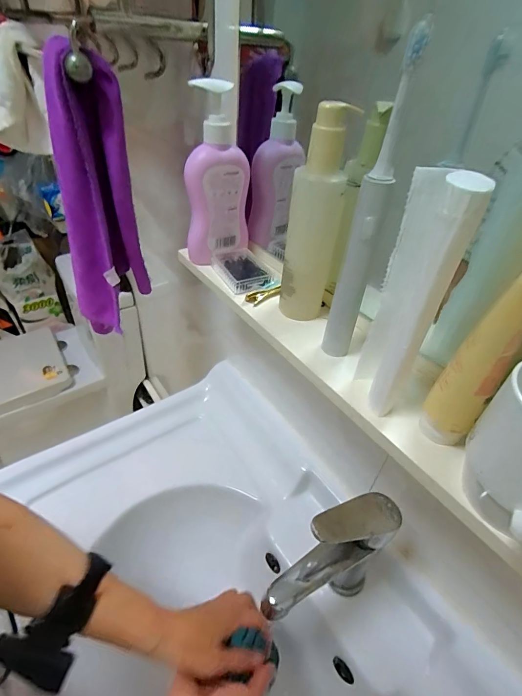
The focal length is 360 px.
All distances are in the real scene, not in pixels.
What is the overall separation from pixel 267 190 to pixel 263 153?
0.146 ft

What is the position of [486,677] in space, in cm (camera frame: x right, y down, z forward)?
(24.7, 36.2, 39.9)

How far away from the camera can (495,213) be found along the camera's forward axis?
0.302m

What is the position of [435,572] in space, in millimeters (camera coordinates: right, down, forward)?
(213, 274, 444)

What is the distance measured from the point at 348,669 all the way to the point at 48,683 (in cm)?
33.6

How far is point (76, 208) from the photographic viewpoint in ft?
1.712

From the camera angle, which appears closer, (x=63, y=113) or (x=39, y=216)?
(x=63, y=113)

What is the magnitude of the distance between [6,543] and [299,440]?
1.333ft

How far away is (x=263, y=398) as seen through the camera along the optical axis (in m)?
0.660

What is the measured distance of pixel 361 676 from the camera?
438mm

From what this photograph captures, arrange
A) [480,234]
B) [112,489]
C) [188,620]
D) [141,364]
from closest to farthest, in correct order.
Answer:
[480,234], [188,620], [112,489], [141,364]

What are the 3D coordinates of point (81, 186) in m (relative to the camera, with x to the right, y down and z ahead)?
(-0.242, -0.218, 0.491)

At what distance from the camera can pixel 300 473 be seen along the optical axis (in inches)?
22.91

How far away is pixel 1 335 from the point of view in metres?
1.877

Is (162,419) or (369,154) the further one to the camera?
(162,419)

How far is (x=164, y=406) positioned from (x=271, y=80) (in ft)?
1.867

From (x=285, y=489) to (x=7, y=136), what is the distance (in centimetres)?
86.5

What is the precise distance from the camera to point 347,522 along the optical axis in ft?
1.147

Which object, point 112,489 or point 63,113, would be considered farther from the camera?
point 112,489

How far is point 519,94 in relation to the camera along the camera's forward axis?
1.872 ft

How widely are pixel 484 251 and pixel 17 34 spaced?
0.816 m

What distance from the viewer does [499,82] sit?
0.550m

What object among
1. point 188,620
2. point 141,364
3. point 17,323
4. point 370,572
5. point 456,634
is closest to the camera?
point 188,620
